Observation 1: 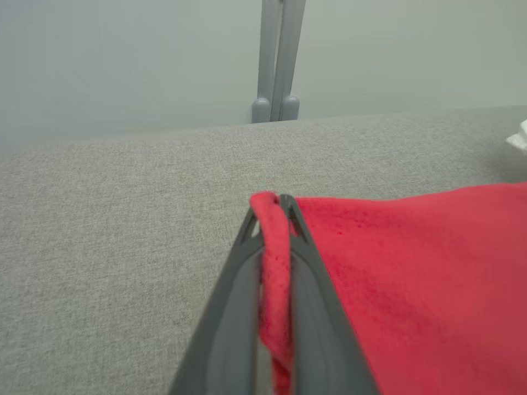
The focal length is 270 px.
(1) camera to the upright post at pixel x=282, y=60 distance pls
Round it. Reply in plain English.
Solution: Around 53 centimetres.
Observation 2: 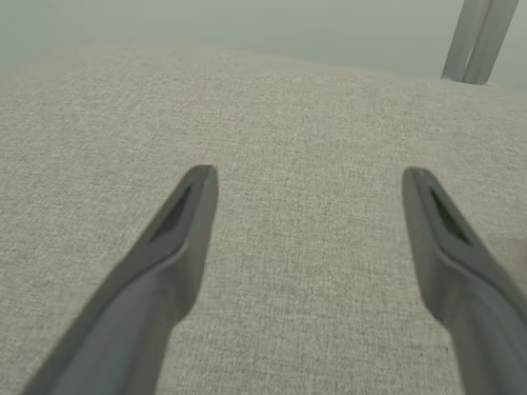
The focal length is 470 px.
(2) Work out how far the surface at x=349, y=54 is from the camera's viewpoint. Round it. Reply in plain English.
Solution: Roughly 72 centimetres from the viewpoint.
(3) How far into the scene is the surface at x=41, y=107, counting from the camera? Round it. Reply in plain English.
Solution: Close to 34 centimetres.
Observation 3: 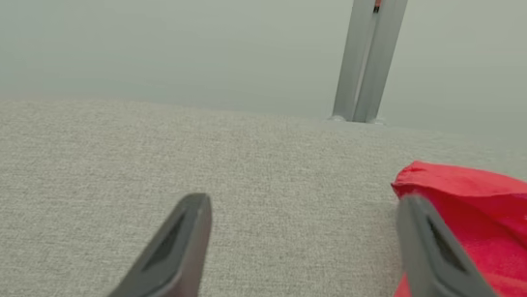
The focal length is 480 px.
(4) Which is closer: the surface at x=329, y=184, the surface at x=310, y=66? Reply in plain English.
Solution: It's the surface at x=329, y=184.
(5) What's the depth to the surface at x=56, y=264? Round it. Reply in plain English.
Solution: Roughly 25 centimetres.
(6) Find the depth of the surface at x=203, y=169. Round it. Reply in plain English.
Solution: It's 34 centimetres away.
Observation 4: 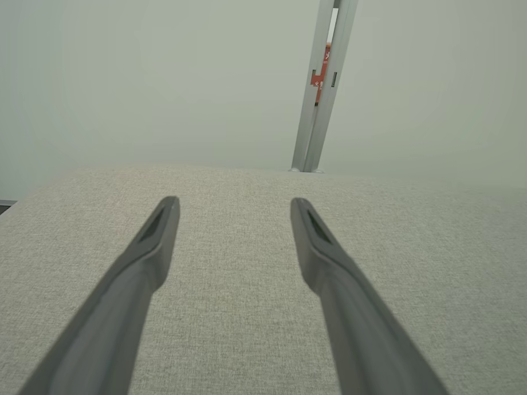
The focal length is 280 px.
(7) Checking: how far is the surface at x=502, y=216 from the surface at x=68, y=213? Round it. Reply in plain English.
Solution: 59 centimetres
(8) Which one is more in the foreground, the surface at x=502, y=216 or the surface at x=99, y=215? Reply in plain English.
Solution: I'd say the surface at x=99, y=215.
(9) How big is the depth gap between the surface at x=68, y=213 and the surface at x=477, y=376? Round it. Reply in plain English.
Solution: Approximately 10 centimetres.
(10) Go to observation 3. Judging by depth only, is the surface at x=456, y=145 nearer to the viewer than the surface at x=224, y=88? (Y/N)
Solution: Y
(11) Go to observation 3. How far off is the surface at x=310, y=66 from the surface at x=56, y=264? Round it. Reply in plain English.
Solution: Close to 56 centimetres.
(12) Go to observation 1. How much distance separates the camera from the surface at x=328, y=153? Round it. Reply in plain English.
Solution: The camera is 25 centimetres from the surface at x=328, y=153.
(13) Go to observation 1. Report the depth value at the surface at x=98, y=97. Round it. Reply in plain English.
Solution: Around 49 centimetres.
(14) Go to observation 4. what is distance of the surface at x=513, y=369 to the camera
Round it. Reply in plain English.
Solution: Estimated at 23 centimetres.
